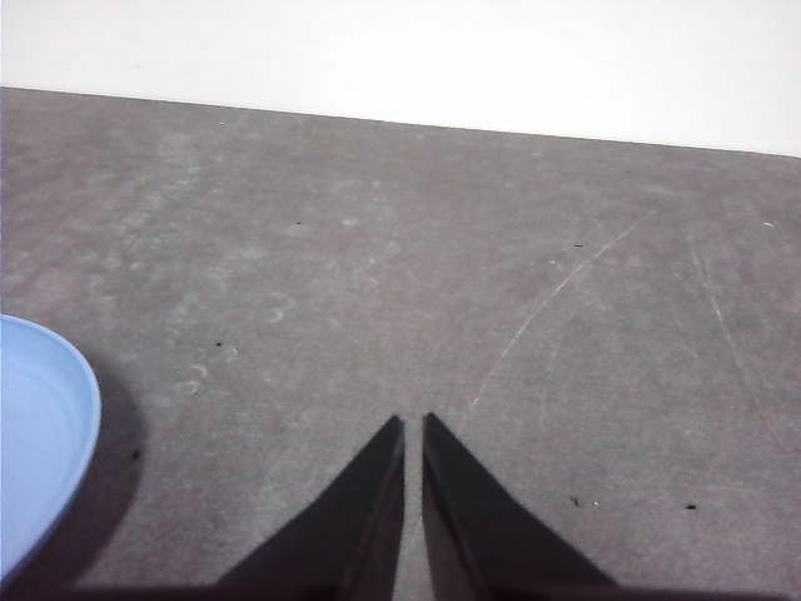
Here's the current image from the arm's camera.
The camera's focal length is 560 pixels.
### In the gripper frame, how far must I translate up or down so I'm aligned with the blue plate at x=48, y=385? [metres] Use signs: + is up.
-0.063

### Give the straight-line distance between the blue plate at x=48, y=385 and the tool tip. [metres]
0.226

